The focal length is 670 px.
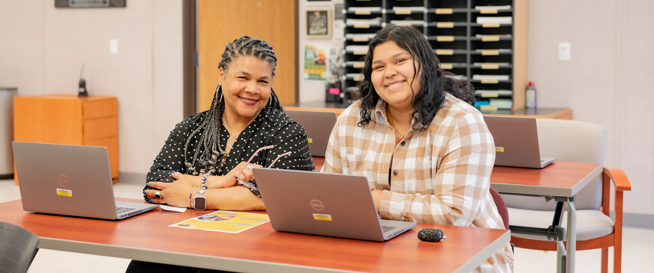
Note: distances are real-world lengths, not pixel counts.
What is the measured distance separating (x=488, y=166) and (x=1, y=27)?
5715 millimetres

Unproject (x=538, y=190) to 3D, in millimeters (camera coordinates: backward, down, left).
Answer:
(-2375, 191, -744)

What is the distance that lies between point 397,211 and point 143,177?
4473 millimetres

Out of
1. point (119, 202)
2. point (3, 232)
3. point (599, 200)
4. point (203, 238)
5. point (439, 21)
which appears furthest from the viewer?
point (439, 21)

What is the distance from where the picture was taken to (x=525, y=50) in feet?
15.5

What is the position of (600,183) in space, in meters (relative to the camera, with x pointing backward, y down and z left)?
(-3.04, 0.21, -1.23)

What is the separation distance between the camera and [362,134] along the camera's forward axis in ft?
6.97

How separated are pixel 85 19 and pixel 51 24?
37 cm

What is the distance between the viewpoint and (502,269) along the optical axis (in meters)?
1.88

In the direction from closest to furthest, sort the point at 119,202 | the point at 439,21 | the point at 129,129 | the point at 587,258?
the point at 119,202 → the point at 587,258 → the point at 439,21 → the point at 129,129

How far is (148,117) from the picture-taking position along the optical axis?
5883 mm

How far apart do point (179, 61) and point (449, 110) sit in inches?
162

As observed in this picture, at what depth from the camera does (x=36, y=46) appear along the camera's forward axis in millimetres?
6160

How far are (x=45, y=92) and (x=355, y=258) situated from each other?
5476mm

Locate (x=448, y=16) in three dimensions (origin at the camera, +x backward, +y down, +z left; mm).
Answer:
(-4922, -873, -884)

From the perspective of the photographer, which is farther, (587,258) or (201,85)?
(201,85)

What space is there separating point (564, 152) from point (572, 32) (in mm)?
1779

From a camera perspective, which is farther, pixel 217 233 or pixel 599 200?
pixel 599 200

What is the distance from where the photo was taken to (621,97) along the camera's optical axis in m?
4.50

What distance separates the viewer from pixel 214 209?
2.00 meters

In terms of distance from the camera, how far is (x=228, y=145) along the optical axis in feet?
7.38

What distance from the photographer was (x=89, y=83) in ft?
19.8

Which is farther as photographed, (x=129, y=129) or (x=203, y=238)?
(x=129, y=129)
